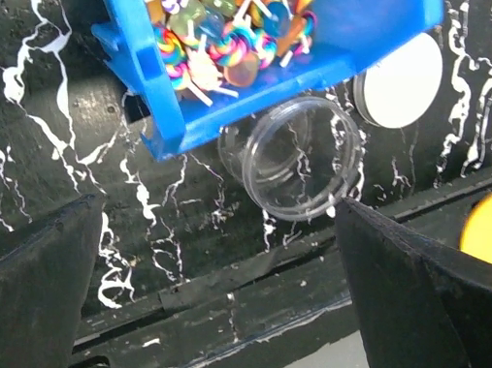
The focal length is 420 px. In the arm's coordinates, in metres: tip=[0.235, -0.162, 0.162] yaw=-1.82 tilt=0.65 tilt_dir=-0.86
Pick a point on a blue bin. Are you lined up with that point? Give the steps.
Blue bin: at (377, 3)
Where the gripper would land if lowered vertically: (129, 111)
Offset right in the image ~ 0.122 m
Offset up in the image ~ 0.067 m
Image right, in the arm's axes = (cos(yaw), sin(yaw)) = (cos(-1.82), sin(-1.82)) = (-0.247, -0.969)
Image up, in the arm's axes = (-sin(yaw), cos(yaw)) = (0.969, -0.247)
Move = offset right * image right + offset up * image up = 0.122 * (-0.247, -0.969) + 0.067 * (0.969, -0.247) = (0.035, -0.135) m
Goal = tip + move = (0.235, -0.162) + (0.035, -0.135) = (0.270, -0.297) m
Distance to move = sqrt(0.035**2 + (-0.135)**2) = 0.139 m
Lined up (within 0.02 m)? 0.139 >= 0.02, so no
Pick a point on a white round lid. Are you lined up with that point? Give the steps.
White round lid: at (398, 84)
Where the gripper would land if lowered vertically: (129, 111)
Offset right in the image ~ 0.219 m
Offset up in the image ~ 0.004 m
Image right, in the arm's axes = (cos(yaw), sin(yaw)) = (cos(-1.82), sin(-1.82)) = (-0.247, -0.969)
Image up, in the arm's axes = (-sin(yaw), cos(yaw)) = (0.969, -0.247)
Move = offset right * image right + offset up * image up = 0.219 * (-0.247, -0.969) + 0.004 * (0.969, -0.247) = (-0.050, -0.213) m
Goal = tip + move = (0.235, -0.162) + (-0.050, -0.213) = (0.185, -0.375) m
Distance to move = sqrt((-0.050)**2 + (-0.213)**2) = 0.219 m
Lined up (within 0.02 m)? 0.219 >= 0.02, so no
